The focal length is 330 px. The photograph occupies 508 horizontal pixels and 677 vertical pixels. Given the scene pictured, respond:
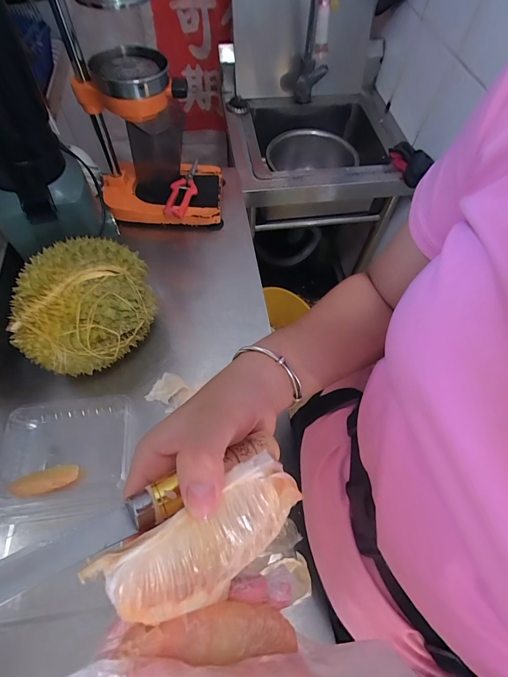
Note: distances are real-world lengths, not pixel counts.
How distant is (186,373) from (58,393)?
20.4 cm

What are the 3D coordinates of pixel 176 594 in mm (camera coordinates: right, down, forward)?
(-35, 116, 149)

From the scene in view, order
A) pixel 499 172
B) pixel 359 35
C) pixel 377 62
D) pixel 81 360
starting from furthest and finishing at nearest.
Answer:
pixel 377 62 → pixel 359 35 → pixel 81 360 → pixel 499 172

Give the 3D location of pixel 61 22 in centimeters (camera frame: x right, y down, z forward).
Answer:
(-31.1, -51.2, 53.3)

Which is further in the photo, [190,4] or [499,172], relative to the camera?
[190,4]

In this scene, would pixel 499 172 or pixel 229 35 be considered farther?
pixel 229 35

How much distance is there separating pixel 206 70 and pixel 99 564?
4.869 feet

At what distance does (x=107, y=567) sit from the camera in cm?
13.1

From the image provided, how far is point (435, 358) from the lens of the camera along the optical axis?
0.657 ft

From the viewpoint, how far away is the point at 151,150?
0.808 m

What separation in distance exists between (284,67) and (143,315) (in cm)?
118.2

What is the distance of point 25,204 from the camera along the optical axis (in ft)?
1.464

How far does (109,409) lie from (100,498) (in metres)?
0.126

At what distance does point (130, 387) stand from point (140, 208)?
390 mm

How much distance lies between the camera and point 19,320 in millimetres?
441

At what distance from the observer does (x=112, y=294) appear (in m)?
0.432

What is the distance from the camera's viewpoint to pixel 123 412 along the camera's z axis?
507 mm

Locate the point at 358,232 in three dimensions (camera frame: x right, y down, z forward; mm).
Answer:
(429, -433, 1346)

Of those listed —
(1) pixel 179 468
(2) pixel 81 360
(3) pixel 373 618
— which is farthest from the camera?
(2) pixel 81 360

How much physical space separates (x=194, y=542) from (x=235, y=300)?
510mm

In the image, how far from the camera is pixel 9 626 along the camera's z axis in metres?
0.380

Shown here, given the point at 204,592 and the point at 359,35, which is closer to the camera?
the point at 204,592

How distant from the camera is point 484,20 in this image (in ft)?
2.289
